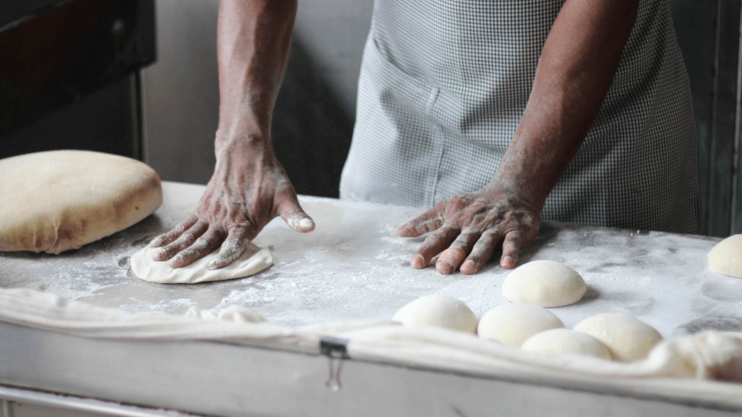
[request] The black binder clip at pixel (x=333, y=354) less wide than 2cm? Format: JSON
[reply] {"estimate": false}
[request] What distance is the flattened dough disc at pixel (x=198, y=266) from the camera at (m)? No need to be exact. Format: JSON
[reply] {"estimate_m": 1.37}
